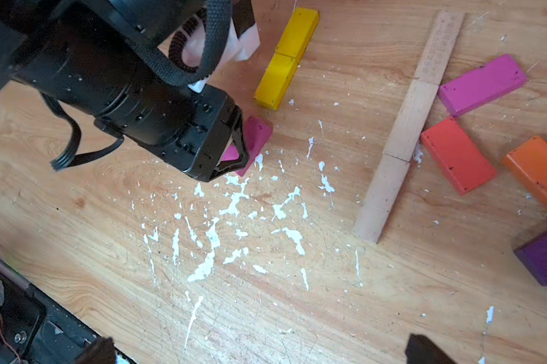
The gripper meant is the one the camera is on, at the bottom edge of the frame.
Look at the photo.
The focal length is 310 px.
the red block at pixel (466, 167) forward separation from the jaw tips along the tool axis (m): 0.181
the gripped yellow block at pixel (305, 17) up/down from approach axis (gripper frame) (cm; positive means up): 8.2
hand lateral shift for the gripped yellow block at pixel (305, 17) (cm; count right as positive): 4.8
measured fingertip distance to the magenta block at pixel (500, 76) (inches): 12.2
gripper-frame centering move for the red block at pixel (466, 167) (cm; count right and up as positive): [17.3, -2.4]
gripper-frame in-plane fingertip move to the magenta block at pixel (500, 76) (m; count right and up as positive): [0.209, 0.039]
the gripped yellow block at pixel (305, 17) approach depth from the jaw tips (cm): 34.3
